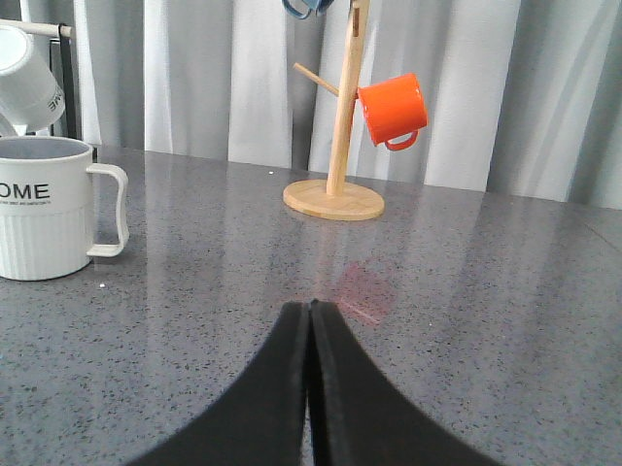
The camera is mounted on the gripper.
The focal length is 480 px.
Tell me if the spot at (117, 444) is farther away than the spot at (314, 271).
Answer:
no
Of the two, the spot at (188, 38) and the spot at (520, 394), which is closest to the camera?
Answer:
the spot at (520, 394)
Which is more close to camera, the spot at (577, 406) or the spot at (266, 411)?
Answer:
the spot at (266, 411)
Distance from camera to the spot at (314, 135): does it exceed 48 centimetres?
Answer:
yes
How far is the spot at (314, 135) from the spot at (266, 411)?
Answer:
around 70.5 centimetres
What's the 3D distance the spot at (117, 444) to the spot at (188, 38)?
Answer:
around 61.0 centimetres
